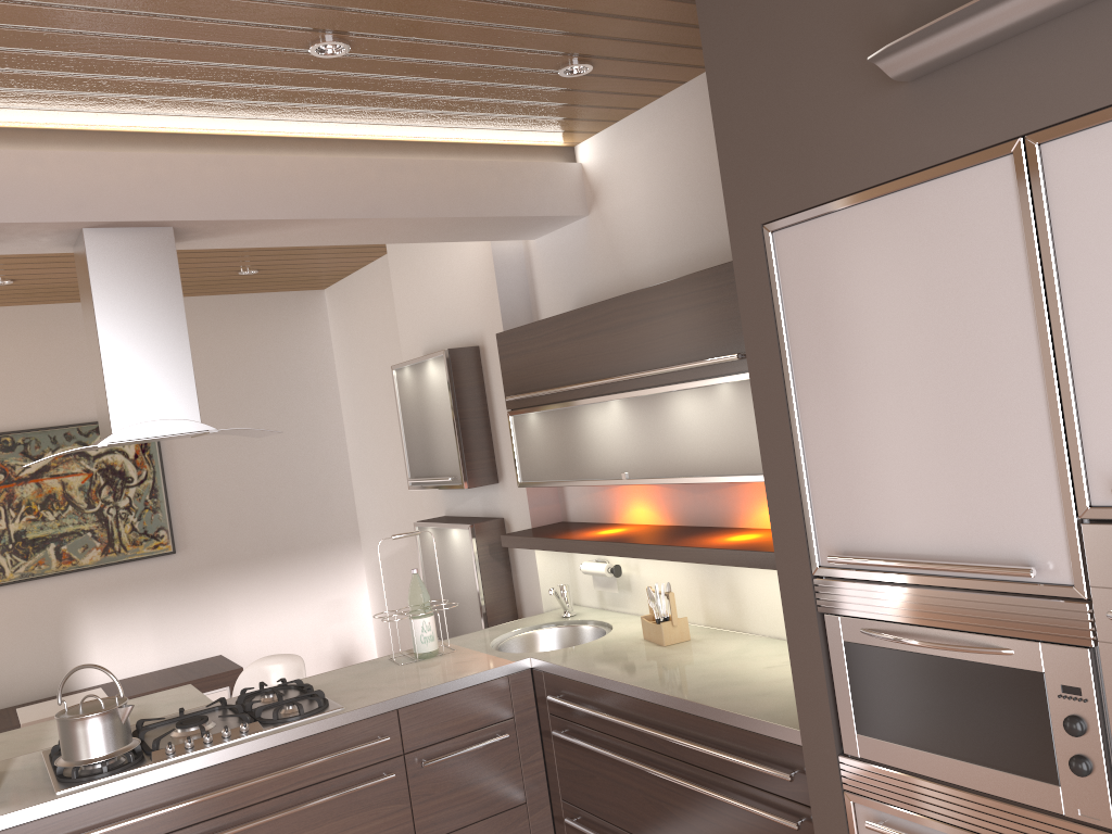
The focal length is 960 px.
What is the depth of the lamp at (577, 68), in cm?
280.8
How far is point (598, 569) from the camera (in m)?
3.709
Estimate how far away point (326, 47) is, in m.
2.384
